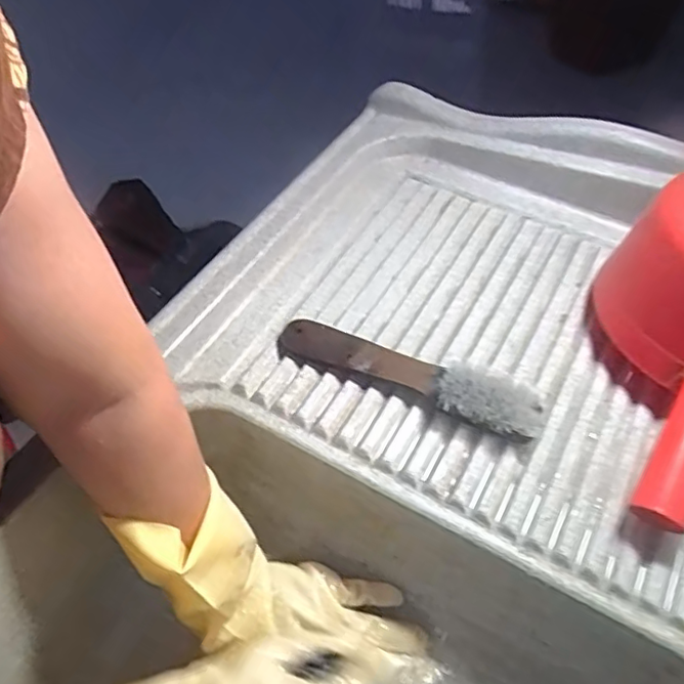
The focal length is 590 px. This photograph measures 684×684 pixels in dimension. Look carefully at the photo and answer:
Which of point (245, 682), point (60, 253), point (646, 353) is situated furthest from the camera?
point (646, 353)

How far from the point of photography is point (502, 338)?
19.26 inches

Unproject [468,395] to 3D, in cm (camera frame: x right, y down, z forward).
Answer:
(9.0, 3.8, 42.3)

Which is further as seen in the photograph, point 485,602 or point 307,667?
point 485,602

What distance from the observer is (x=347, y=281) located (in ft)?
1.751

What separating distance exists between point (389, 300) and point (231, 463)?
0.195 metres

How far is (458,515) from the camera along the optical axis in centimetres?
40.1

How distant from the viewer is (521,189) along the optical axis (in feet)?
1.944

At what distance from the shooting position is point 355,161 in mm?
619

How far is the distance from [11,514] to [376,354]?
27.1 centimetres

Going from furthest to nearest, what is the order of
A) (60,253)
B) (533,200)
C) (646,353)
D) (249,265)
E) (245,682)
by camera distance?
(533,200), (249,265), (646,353), (245,682), (60,253)

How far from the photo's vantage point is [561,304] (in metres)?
0.509

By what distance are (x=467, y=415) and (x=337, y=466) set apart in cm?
10.1

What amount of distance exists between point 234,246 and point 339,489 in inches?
9.06

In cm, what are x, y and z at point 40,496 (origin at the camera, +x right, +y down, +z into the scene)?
(-19.5, 9.9, 38.2)

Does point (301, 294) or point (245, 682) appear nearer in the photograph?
point (245, 682)

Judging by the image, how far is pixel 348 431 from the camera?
44.2cm

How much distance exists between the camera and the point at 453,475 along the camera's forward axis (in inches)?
16.50

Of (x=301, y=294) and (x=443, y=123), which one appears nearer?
(x=301, y=294)

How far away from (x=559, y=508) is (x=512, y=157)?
35.0cm

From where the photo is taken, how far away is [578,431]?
1.433ft

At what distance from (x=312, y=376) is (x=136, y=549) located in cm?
17.8

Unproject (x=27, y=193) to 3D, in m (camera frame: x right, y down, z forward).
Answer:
(-0.135, -0.064, 0.253)
